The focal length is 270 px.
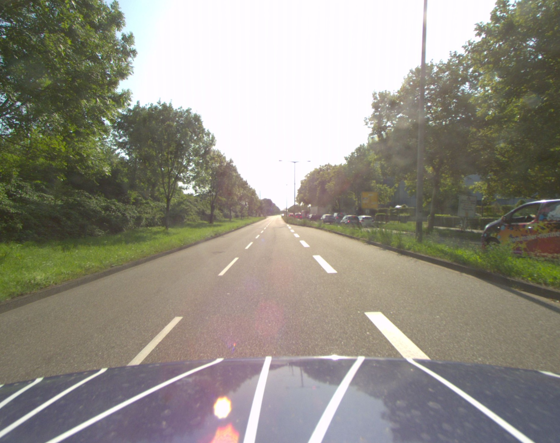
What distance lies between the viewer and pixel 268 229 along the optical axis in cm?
2972

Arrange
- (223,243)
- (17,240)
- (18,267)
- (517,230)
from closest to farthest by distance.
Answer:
(18,267) < (517,230) < (17,240) < (223,243)

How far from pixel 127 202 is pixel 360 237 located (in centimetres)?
2013

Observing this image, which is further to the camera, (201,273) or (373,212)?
(373,212)

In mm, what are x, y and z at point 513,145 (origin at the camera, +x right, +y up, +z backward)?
(21996, 7203, -26788)

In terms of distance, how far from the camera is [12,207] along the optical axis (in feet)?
37.4

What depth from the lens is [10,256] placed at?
27.4 ft

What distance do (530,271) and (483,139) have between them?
21238 mm

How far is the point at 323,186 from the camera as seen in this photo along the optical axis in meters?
63.7

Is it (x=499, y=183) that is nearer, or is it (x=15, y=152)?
(x=15, y=152)

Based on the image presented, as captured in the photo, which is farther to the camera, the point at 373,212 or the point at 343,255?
the point at 373,212

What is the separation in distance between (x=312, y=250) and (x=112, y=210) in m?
15.8

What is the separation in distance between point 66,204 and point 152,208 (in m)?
12.6

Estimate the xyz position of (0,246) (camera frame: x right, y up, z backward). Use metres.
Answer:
(-10.68, -0.93, -10.02)

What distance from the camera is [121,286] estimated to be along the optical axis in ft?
21.9

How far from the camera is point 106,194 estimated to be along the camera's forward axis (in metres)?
23.0

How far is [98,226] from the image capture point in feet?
52.6

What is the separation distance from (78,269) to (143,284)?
2.27 meters

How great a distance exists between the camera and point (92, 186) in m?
23.4

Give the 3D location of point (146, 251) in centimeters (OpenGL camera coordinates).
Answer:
(-555, -121, -1108)

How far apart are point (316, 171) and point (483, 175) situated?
192 ft

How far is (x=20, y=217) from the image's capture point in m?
11.0

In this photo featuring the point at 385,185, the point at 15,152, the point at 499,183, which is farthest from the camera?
the point at 385,185
